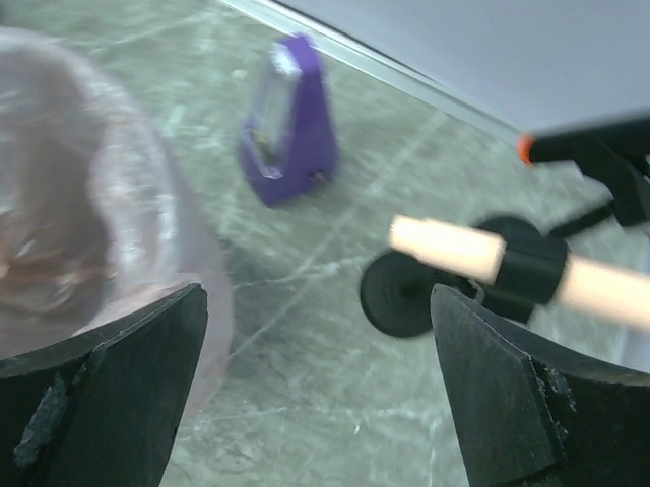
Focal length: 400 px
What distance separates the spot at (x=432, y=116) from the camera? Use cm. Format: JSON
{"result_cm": 55.6}
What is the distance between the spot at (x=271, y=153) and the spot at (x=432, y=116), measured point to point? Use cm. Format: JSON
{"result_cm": 25.2}
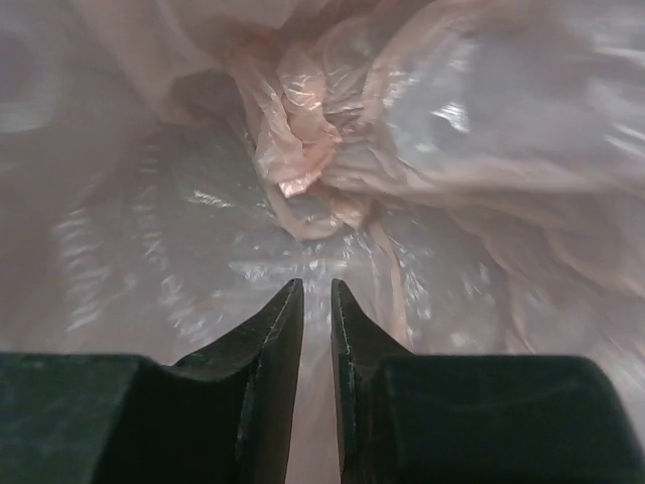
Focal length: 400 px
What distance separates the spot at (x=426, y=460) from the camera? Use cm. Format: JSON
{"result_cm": 2.9}
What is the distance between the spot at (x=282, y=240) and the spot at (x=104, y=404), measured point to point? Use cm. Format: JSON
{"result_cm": 16.2}
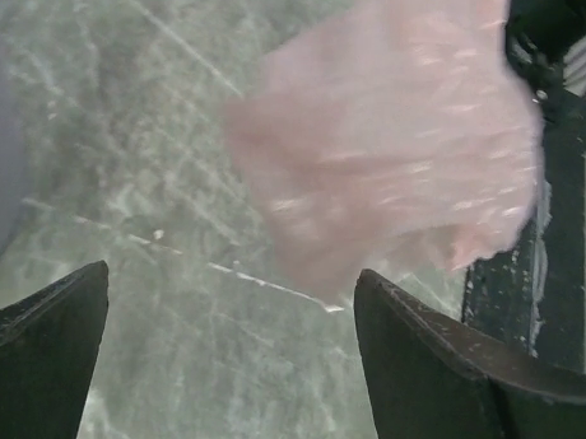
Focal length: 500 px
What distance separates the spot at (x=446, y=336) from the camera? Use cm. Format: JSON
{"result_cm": 9.7}
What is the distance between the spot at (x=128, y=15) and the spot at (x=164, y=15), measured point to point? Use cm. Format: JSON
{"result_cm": 3.1}
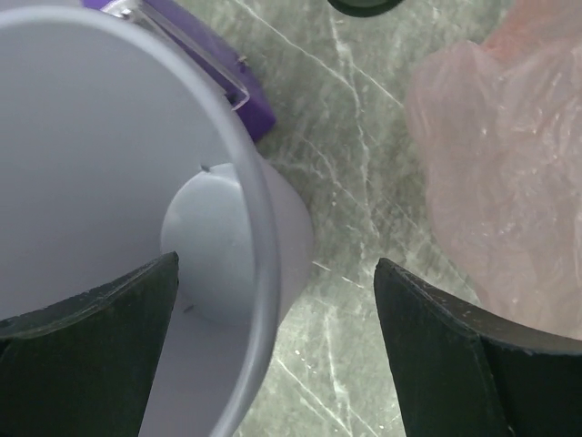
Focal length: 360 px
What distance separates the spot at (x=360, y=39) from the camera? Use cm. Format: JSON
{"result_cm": 39.7}
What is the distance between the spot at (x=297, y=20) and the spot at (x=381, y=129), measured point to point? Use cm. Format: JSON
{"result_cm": 16.4}
